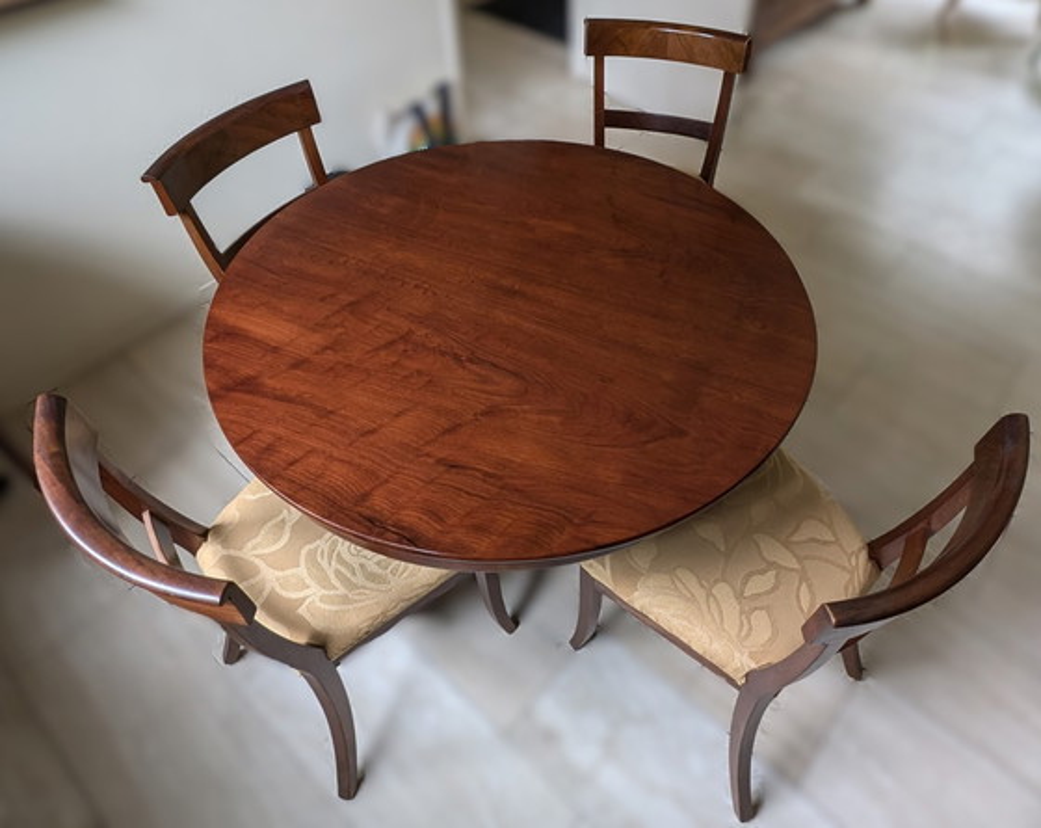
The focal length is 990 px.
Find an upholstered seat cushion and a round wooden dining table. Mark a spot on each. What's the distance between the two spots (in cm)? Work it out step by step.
Upholstered seat cushion: at (746, 570), depth ~ 183.2 cm
Round wooden dining table: at (506, 354), depth ~ 178.3 cm
Offset across the image ~ 59.7 cm
Depth offset = 183.2 - 178.3 = 4.9 cm
Distance = sqrt(offset across the image**2 + depth offset**2) = sqrt(59.7**2 + 4.9**2) = 59.9 cm
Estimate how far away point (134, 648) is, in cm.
235.7
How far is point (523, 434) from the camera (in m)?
1.659
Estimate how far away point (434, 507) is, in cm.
157.2
